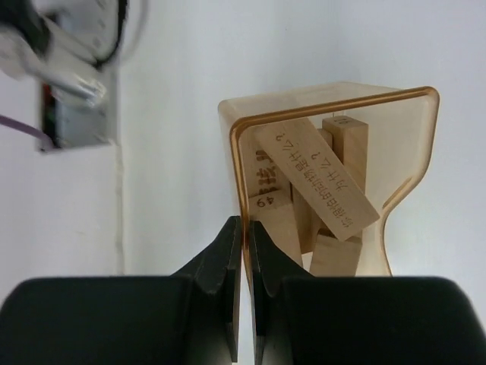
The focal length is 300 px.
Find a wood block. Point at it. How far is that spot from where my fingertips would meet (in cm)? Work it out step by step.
Where the fingertips would meet: at (242, 229), depth ≈ 14.9 cm
Wood block: at (294, 144), depth ≈ 13.8 cm
Forward = object depth - fingertip depth = 13.8 - 14.9 = -1.1 cm
Right of the fingertips ≈ 2.4 cm
Down from the fingertips ≈ -4.1 cm
Distance = sqrt(forward^2 + right^2 + down^2) = sqrt((-1.1)^2 + 2.4^2 + (-4.1)^2) = 4.9 cm
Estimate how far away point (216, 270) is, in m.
0.086
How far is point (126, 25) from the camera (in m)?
0.391
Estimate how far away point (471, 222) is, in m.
0.268
